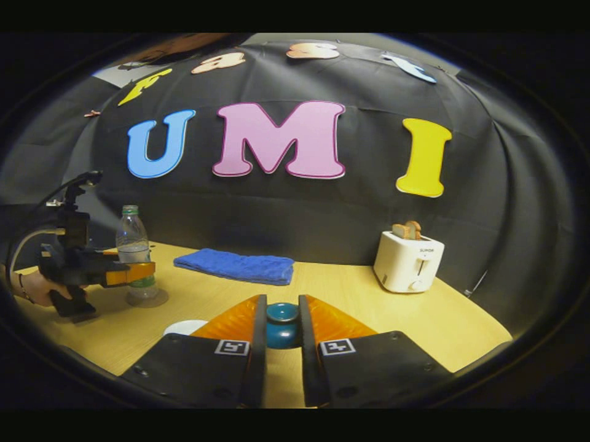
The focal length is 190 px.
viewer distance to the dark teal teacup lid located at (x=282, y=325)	10.3cm
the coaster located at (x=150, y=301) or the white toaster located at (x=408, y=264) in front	the coaster
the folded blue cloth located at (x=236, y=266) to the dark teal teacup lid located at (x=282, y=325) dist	41.9cm
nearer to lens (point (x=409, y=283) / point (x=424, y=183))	point (x=409, y=283)
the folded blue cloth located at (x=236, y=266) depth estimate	48.6cm
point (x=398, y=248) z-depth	37.7cm
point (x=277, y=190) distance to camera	51.8cm
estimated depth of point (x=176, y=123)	44.2cm
